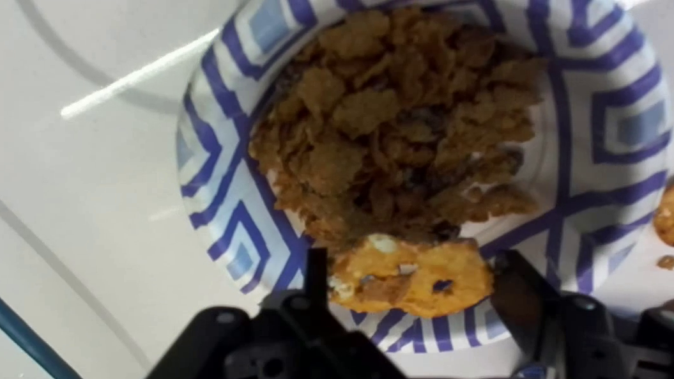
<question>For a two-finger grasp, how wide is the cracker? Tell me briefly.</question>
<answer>Around 0.031 m across.</answer>
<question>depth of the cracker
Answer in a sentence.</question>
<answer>The camera is 0.153 m from the cracker.</answer>
